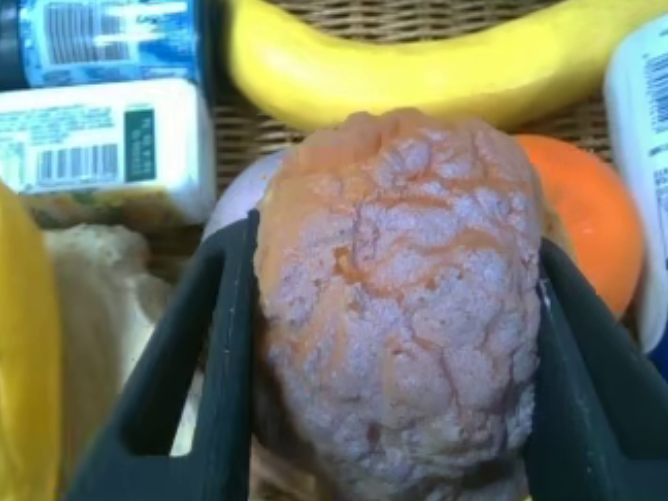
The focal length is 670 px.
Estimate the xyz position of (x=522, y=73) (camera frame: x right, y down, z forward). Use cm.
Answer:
(6.5, -6.1, 23.3)

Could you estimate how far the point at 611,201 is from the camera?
0.607 ft

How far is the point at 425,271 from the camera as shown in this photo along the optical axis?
97 mm

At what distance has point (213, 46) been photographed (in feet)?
0.814

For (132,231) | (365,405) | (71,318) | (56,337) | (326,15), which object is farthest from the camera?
(326,15)

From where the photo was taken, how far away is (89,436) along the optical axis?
19.2cm

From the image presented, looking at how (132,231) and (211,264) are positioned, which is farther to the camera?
(132,231)

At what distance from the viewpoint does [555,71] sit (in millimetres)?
235

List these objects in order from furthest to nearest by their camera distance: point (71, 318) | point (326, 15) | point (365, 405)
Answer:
point (326, 15) > point (71, 318) > point (365, 405)

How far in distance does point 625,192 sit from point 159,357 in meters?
0.147

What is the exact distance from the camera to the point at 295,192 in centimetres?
11.0

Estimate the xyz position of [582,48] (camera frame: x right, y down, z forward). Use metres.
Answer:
(0.086, -0.070, 0.236)

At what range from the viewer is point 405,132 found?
0.359ft

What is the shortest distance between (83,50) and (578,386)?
0.204 meters

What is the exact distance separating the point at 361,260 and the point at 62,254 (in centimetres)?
14.2

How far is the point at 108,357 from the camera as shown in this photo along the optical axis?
0.198 meters

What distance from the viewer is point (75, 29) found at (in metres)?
0.229

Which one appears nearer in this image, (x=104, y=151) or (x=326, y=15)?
(x=104, y=151)

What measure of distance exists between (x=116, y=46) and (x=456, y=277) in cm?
17.8

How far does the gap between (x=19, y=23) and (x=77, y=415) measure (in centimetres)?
13.5

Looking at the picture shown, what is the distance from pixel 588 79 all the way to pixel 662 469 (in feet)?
0.627

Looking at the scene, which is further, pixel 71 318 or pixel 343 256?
pixel 71 318

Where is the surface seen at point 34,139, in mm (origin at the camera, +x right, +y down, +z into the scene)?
(-98, -36, 220)
